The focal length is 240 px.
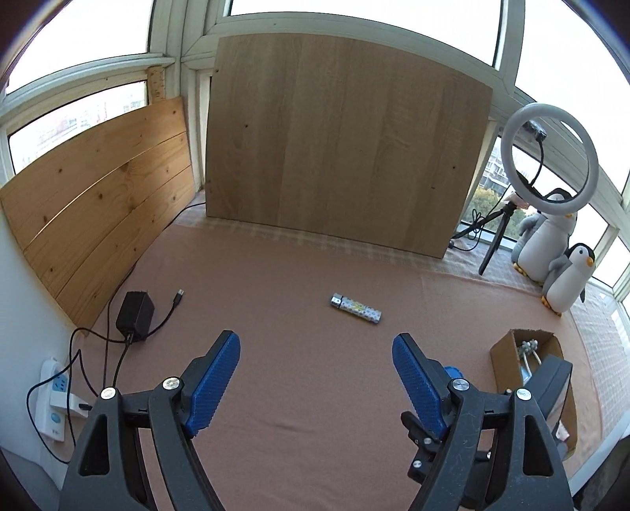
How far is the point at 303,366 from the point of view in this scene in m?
0.296

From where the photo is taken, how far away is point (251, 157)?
42.4 cm

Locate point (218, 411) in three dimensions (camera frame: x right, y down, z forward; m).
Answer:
(-0.116, 0.171, 0.235)

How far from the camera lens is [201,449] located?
195 mm

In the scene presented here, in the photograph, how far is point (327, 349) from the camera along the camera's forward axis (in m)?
0.318

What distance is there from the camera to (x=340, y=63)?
1.015ft

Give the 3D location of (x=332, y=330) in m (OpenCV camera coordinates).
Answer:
(0.024, 0.090, 0.341)

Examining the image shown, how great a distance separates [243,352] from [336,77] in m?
0.464

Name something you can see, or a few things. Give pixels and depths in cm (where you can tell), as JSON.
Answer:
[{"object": "white power strip", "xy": [52, 398]}, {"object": "black power adapter", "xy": [135, 315], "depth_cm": 26.1}, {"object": "ring light", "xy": [550, 159]}, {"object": "pine plank panel", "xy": [99, 219]}, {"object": "large light wooden board", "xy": [347, 150], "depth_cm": 40.1}, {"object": "pinkish-brown cloth", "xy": [275, 353], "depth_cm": 30.4}]

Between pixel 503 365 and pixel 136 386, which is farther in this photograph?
pixel 503 365

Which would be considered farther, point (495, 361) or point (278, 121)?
point (278, 121)

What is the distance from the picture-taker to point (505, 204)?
43.5cm

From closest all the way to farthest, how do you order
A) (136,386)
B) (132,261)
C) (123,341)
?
1. (136,386)
2. (123,341)
3. (132,261)

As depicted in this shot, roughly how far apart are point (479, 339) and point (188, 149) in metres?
0.738

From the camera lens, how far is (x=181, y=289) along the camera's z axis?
1.159 ft

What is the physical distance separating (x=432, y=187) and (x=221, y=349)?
463mm

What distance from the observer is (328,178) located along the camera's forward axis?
435 mm

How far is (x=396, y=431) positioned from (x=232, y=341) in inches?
10.29
